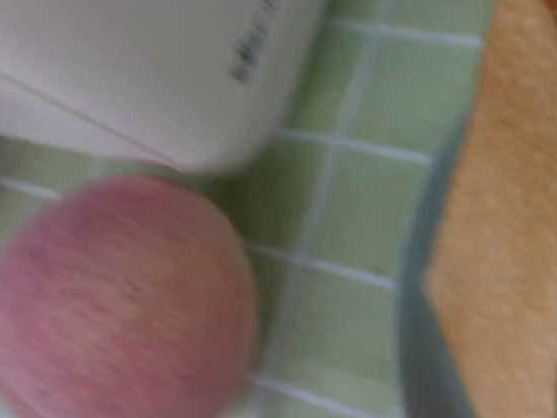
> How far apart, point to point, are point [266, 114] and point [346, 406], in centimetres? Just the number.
9.0
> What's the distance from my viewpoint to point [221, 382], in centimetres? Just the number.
25.9
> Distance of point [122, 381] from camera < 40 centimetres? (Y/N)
Y
